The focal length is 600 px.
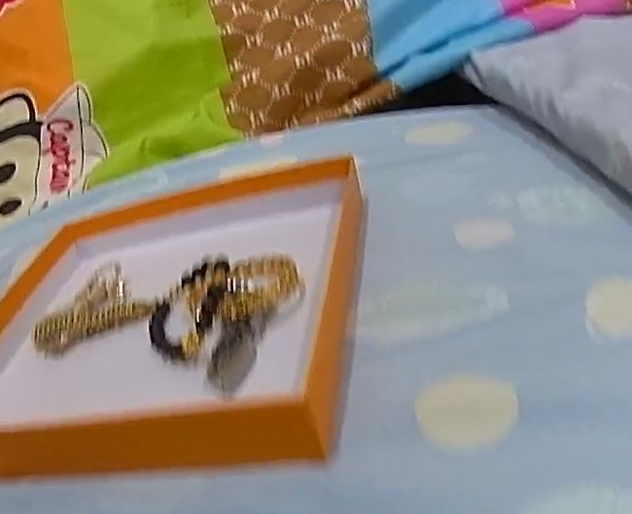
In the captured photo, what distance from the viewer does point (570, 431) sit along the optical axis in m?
0.181

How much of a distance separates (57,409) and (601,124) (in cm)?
33.1

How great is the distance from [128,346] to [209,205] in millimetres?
119

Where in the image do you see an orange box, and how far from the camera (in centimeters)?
(122, 446), 20.5 centimeters

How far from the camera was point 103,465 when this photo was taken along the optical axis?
0.700ft

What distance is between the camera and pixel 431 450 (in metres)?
0.190

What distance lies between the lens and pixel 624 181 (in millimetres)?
292

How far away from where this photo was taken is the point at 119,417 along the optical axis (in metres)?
0.198

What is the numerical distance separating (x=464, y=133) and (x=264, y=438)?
31.5 cm

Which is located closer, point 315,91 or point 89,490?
point 89,490

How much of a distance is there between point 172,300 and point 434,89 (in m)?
0.329

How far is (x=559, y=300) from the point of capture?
241 mm

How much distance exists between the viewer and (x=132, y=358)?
287 millimetres

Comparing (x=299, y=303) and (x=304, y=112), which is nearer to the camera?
(x=299, y=303)

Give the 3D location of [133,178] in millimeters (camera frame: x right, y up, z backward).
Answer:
(-161, 75, -521)

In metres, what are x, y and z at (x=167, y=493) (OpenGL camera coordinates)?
(-0.055, -0.084, -0.203)

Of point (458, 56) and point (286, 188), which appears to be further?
point (458, 56)

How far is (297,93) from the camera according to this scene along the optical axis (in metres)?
0.532
